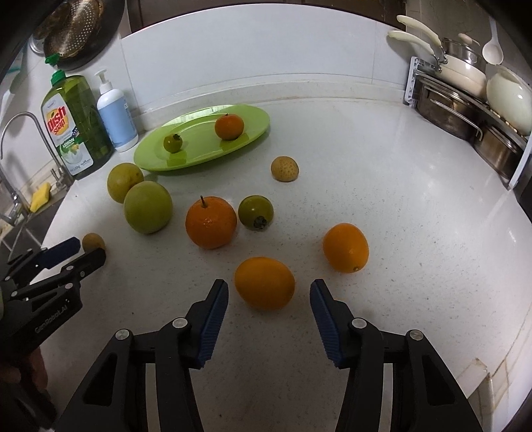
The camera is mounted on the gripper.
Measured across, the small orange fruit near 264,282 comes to 3.7 cm.
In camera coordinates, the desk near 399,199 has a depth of 18.6 cm.
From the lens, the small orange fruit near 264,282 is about 11.3 cm away.
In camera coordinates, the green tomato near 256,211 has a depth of 15.6 cm.
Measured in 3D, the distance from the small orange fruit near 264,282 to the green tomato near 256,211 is 6.2 cm.
